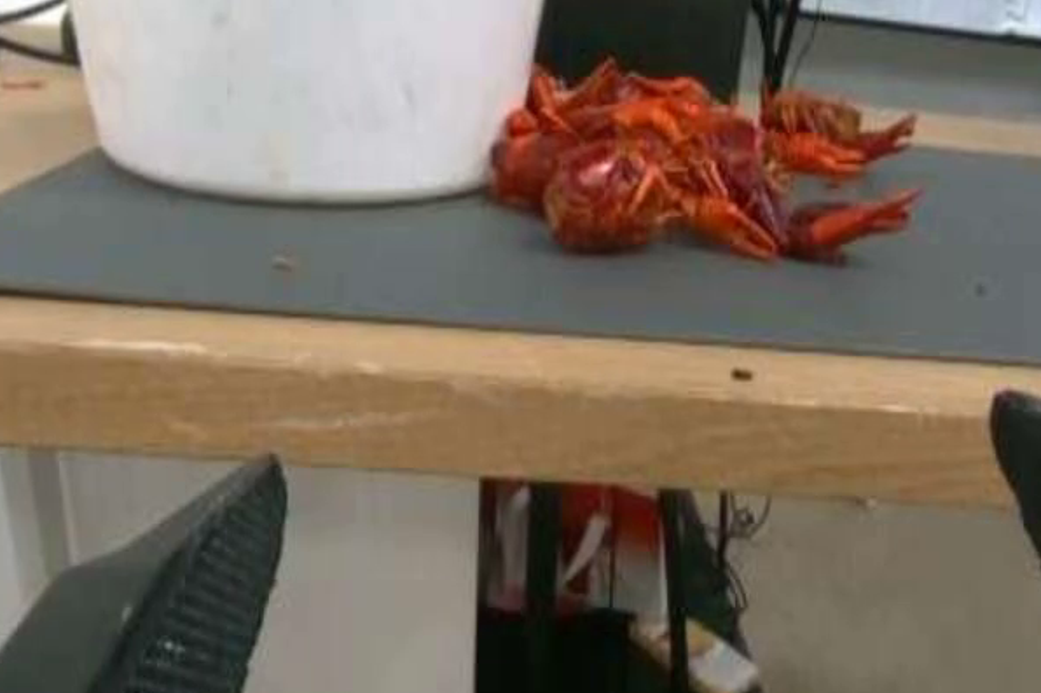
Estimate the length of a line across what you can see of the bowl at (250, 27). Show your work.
Actual size ~ 18.3 cm
Edge pixels: (69, 6), (532, 61)
Size in pixels = sqrt((532 - 69)**2 + (61 - 6)**2) = 466 px
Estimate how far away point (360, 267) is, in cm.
27.2
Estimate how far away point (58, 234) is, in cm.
27.5
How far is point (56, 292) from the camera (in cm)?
23.3
